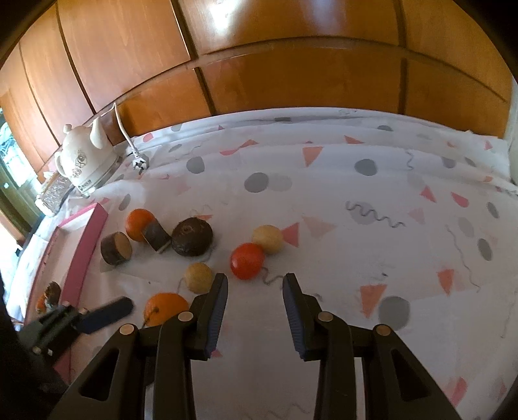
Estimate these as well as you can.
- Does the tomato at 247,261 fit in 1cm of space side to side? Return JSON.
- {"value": false}
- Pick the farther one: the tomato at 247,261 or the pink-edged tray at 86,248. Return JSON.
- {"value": "pink-edged tray"}
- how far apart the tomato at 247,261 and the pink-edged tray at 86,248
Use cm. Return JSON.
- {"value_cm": 24.2}
